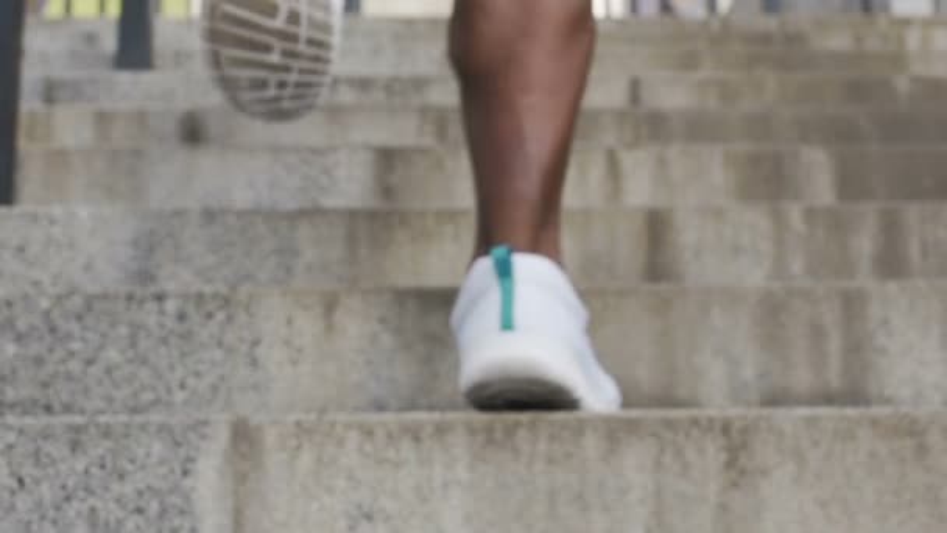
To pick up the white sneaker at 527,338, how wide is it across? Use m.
0.12 m or so.
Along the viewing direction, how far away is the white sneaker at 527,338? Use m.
Estimated at 1.83 m.
